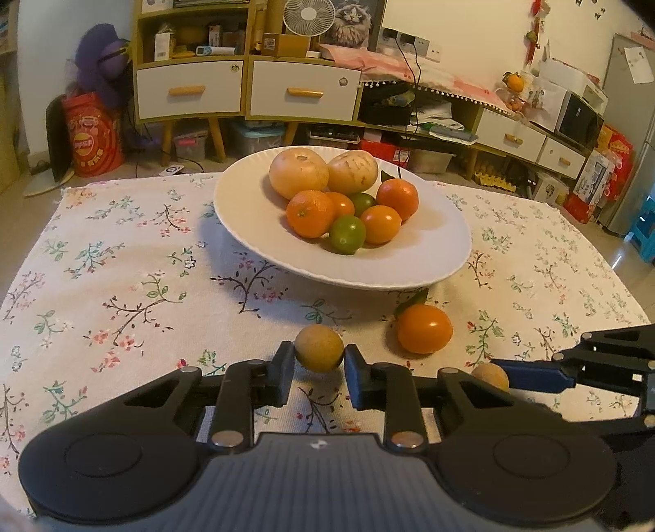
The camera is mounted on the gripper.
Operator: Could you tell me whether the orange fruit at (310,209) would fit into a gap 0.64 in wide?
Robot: no
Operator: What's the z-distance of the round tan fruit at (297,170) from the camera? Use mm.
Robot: 238 mm
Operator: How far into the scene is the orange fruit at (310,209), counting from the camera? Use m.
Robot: 0.225 m
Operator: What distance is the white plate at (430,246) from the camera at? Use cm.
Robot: 23.6 cm
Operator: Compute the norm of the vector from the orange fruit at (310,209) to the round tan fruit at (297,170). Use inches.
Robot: 1.6 in
